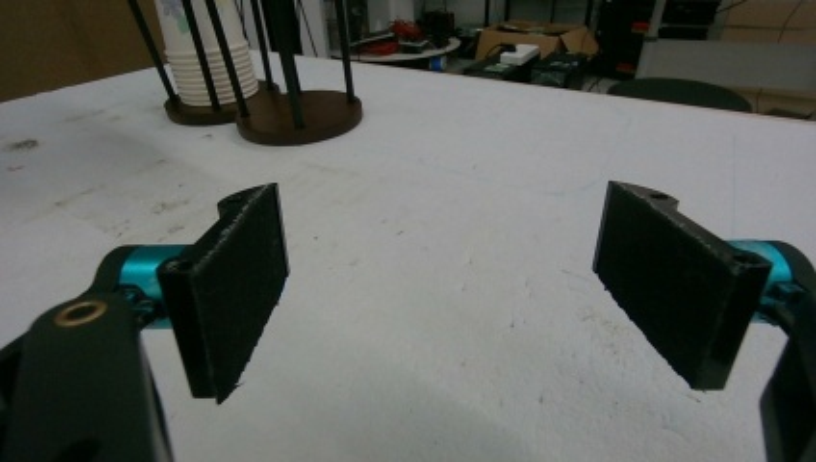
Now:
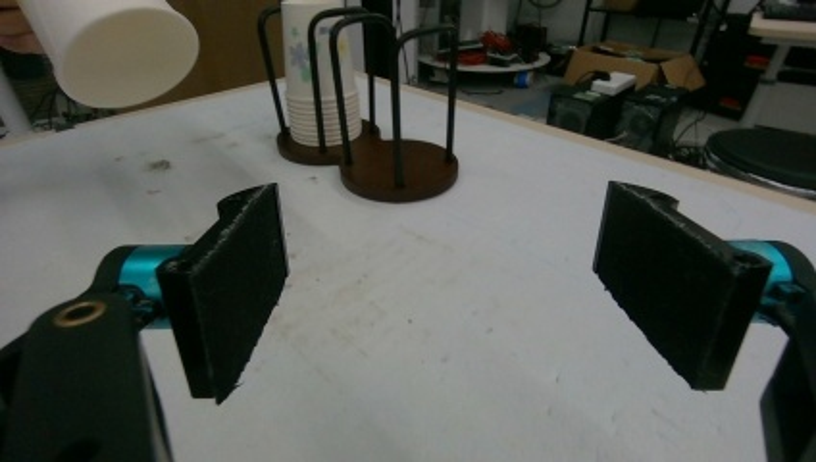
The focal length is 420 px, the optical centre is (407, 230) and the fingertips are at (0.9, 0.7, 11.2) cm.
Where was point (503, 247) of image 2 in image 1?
[411, 165]
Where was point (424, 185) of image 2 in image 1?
[326, 123]
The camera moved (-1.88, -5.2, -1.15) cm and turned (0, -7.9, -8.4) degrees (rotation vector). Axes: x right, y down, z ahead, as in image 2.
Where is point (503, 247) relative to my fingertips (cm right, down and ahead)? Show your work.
Match in image 1: (411, 165)
Lens distortion: small
With the camera's turn undone = (411, 165) rotated by (0, 7.9, 8.4) degrees = (479, 170)
Shift in y = 170 - 247 = -77 px
Pixels from centre = 170 - 230 = -60 px
Depth = (focal length * move down - pixels from centre * move ahead) / shift = (420 * (-5.2) - (-60) * (-1.15)) / (-77) = (-2184 - 69) / (-77) = -2253 / (-77) = 29.3 cm
Right of the camera = (x - centre x) * depth / focal length = (503 - 407) * 29.3 / 420 = 6.7 cm
Down from the camera = (y - centre y) * depth / focal length = (247 - 230) * 29.3 / 420 = 1.2 cm
Offset = (right, down, depth) - fingertips = (6.7, 1.2, 29.3) - (0.9, 0.7, 11.2) = (5.8, 0.5, 18.1) cm
Would closing now pinch that exact spot? no
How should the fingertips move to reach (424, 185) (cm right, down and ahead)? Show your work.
Match in image 1: (326, 123)
Lens distortion: small
With the camera's turn undone = (326, 123) rotated by (0, 7.9, 8.4) degrees = (401, 118)
Shift in y = 118 - 185 = -67 px
Pixels from centre = 118 - 230 = -112 px
Depth = (focal length * move down - pixels from centre * move ahead) / shift = (420 * (-5.2) - (-112) * (-1.15)) / (-67) = (-2184 - 128.8) / (-67) = -2312.8 / (-67) = 34.5 cm
Right of the camera = (x - centre x) * depth / focal length = (424 - 407) * 34.5 / 420 = 1.4 cm
Down from the camera = (y - centre y) * depth / focal length = (185 - 230) * 34.5 / 420 = -3.7 cm
Offset = (right, down, depth) - fingertips = (1.4, -3.7, 34.5) - (0.9, 0.7, 11.2) = (0.5, -4.4, 23.3) cm
Would closing now pinch that exact spot? no
